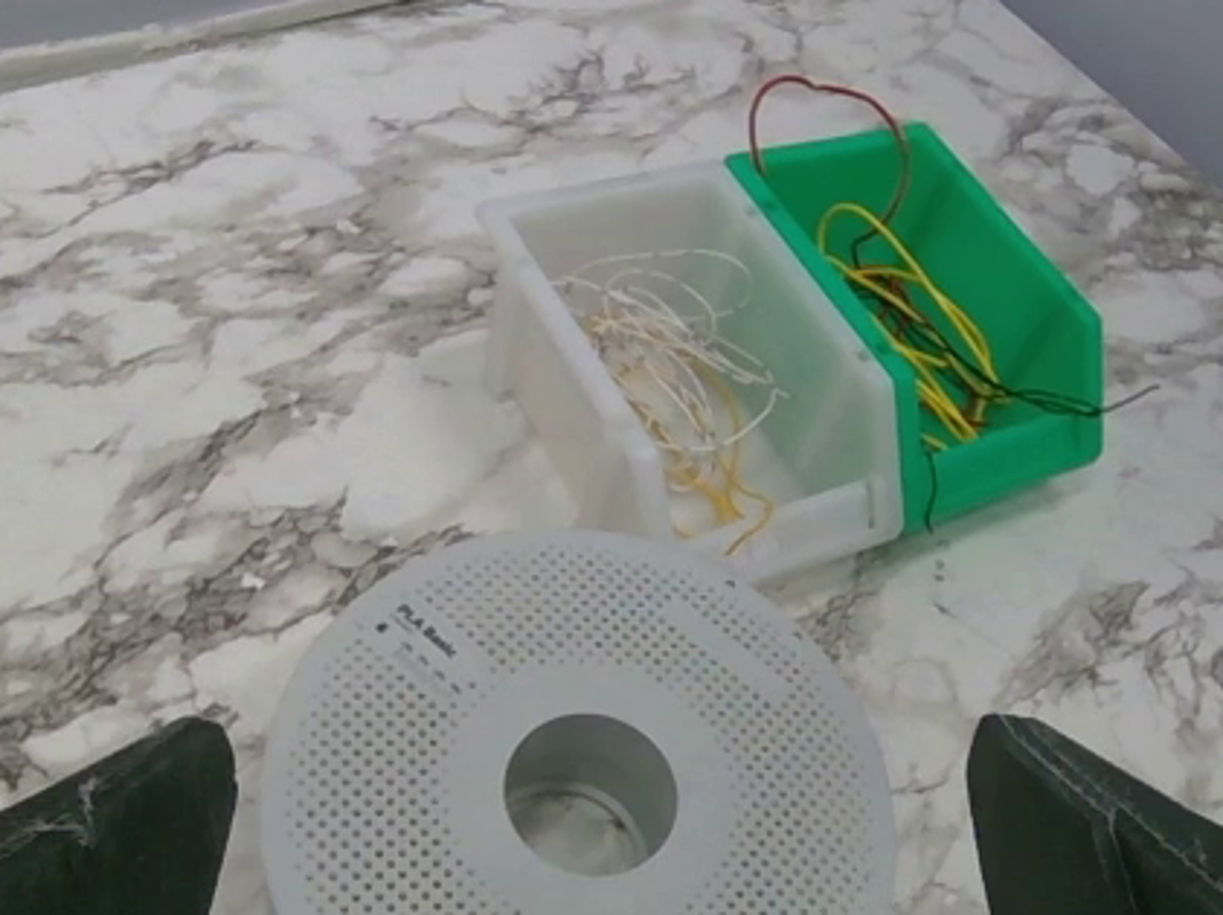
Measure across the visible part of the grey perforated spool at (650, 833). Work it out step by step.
Real span ≈ 19.3 cm
Edges: (272, 888), (888, 800)
Apparent span = √((888 − 272)² + (888 − 800)²) = 622 px
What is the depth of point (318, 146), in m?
0.62
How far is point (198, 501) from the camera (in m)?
0.50
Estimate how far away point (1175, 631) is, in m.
0.57
